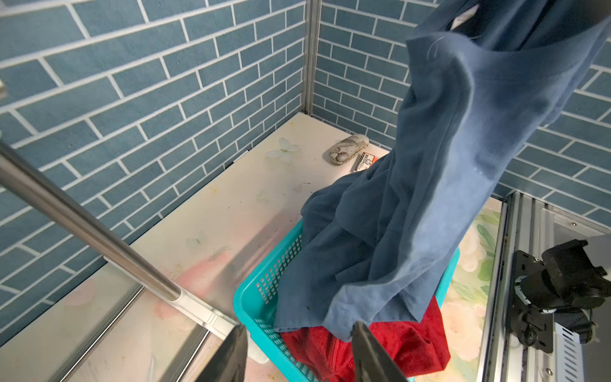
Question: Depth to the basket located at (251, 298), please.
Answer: About 35.3cm

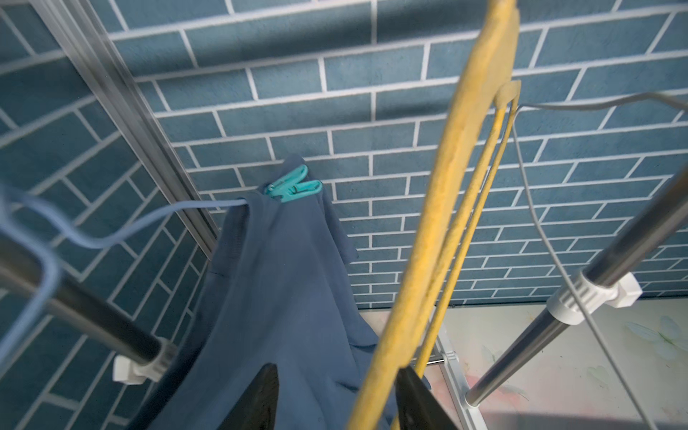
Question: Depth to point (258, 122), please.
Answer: About 33.7cm

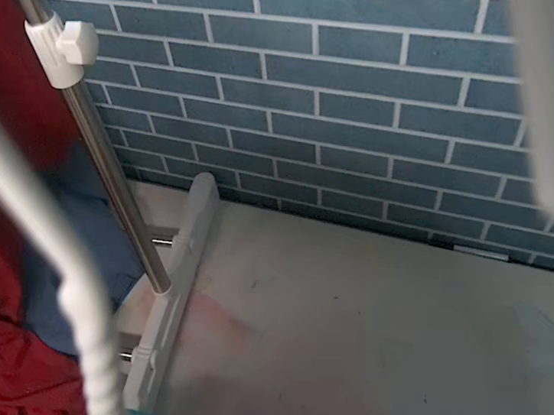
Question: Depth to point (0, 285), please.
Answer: About 59.7cm

